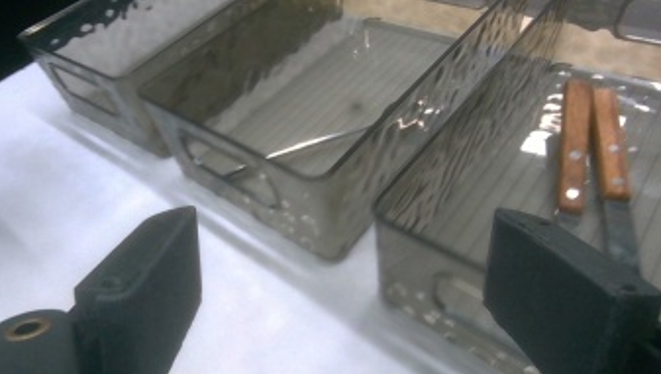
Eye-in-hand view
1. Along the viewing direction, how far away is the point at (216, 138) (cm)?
23.1 cm.
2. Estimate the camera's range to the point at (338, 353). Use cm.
22.0 cm.
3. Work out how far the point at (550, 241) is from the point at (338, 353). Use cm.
16.0 cm.
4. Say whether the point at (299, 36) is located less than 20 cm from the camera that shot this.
No.
